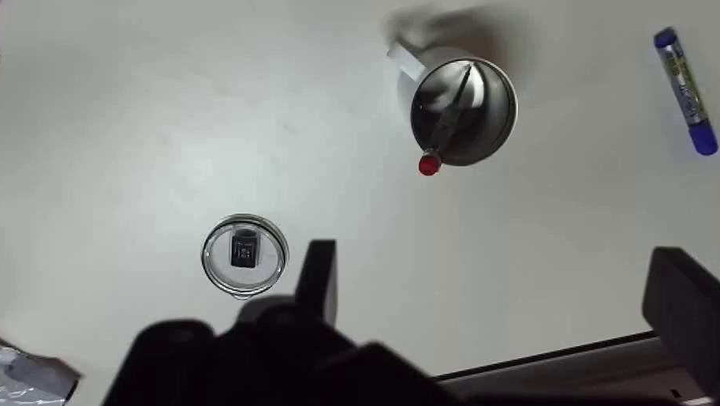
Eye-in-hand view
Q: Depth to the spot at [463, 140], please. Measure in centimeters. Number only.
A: 50.0
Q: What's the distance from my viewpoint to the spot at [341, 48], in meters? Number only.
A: 0.515
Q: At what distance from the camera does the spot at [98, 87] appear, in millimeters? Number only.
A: 520
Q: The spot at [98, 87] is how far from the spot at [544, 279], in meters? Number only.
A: 0.468
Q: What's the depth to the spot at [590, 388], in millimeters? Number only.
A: 625
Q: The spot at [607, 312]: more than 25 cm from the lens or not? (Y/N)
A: Y.
